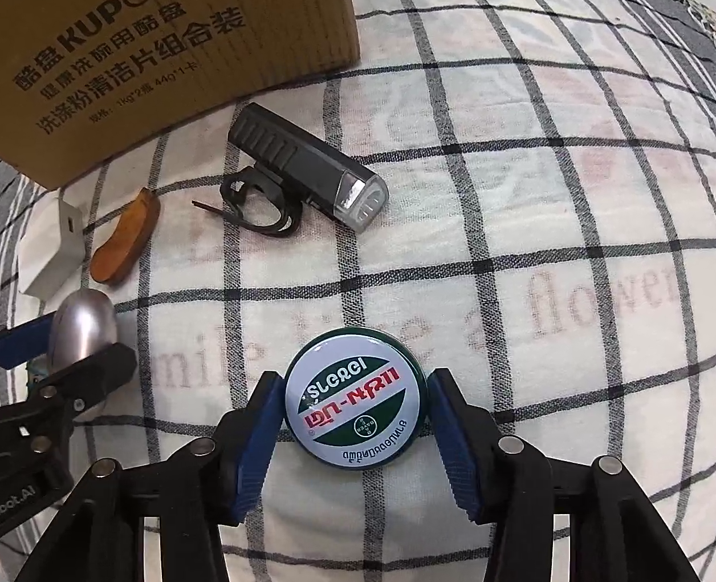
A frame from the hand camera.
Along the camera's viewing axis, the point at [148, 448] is 0.134 m out.
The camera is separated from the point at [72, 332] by 0.114 m.
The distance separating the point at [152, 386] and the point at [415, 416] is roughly 0.120 m.
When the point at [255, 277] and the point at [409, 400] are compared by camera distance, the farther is the point at [255, 277].
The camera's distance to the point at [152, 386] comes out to 0.141 m.
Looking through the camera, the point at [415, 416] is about 0.103 m away.
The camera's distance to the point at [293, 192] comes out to 0.130 m.
